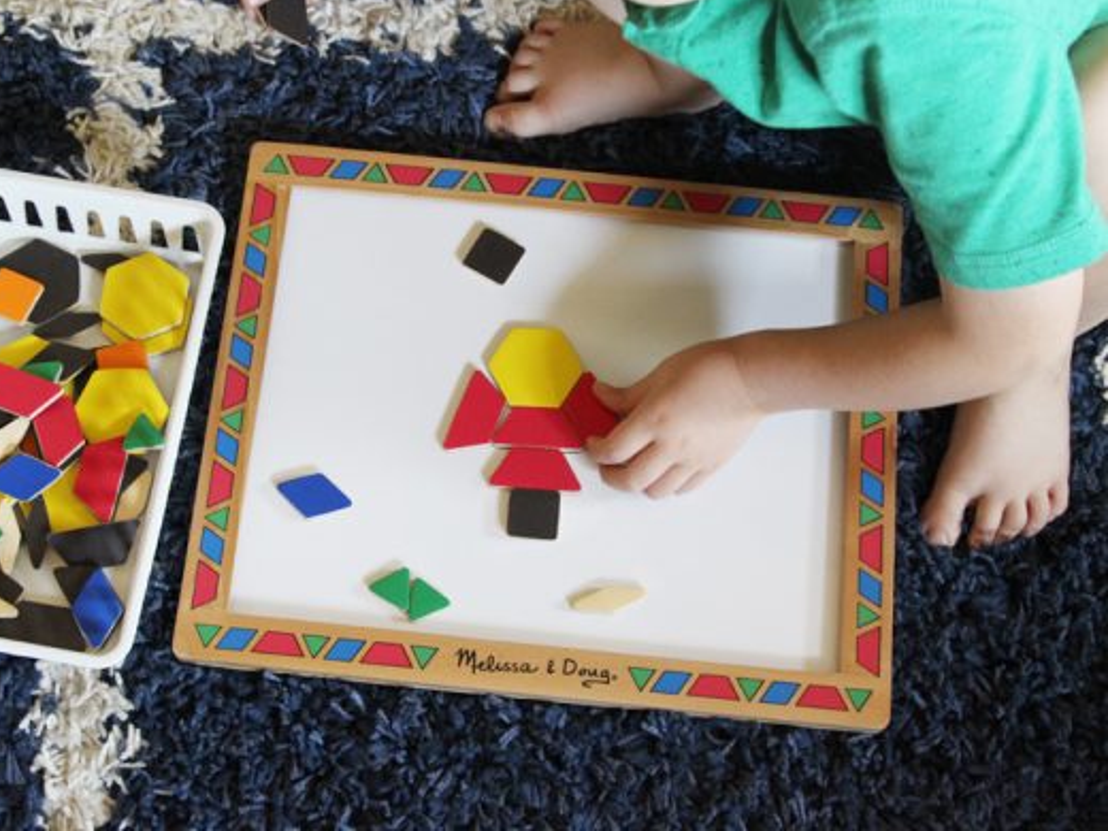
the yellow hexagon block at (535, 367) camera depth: 118.9 centimetres.
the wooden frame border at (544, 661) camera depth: 114.3 centimetres.
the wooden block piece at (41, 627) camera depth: 113.8 centimetres.
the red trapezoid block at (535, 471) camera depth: 116.9 centimetres.
